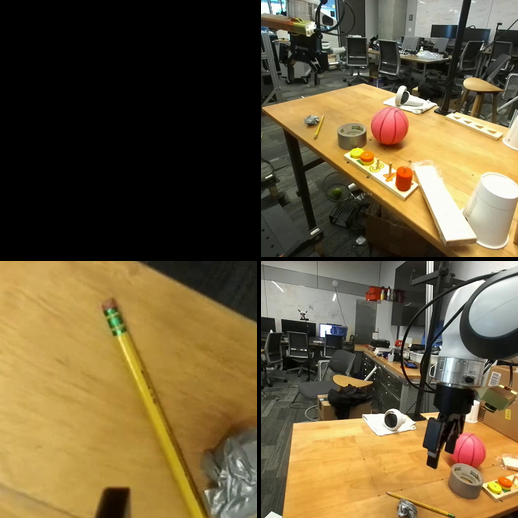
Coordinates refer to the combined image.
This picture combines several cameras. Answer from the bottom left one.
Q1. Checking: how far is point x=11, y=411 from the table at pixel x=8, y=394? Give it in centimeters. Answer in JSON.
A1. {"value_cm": 1.0}

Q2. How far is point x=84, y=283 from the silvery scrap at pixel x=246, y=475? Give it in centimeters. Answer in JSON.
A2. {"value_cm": 13.4}

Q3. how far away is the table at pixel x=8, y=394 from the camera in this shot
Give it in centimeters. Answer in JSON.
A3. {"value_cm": 31.9}

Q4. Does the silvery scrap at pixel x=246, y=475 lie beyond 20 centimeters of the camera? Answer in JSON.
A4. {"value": true}

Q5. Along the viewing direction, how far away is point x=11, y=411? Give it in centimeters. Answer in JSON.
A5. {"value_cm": 32.1}

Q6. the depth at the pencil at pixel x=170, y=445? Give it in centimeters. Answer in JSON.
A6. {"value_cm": 32.1}

